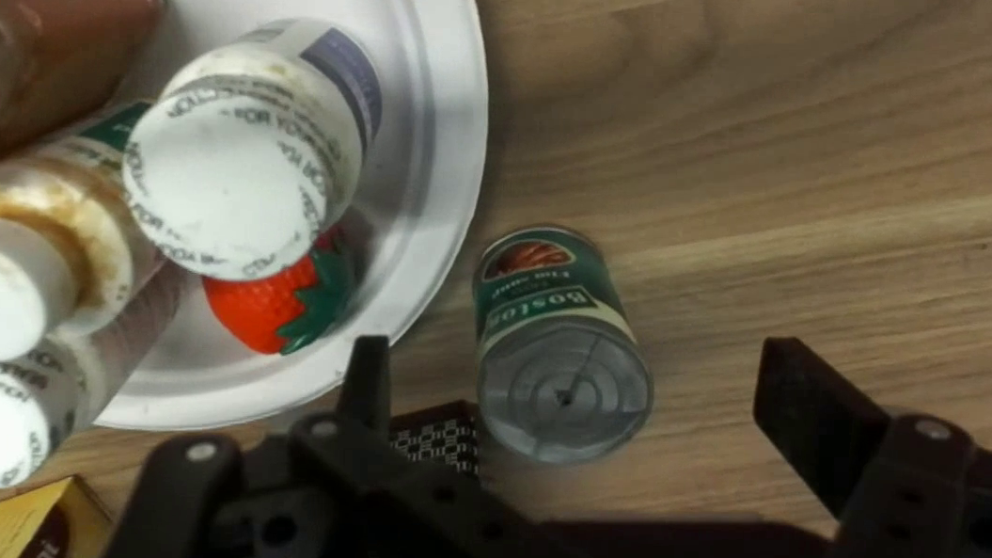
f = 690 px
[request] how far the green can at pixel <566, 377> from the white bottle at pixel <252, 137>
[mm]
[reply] approx. 97 millimeters
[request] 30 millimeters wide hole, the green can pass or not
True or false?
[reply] false
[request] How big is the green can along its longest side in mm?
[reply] approx. 73 millimeters
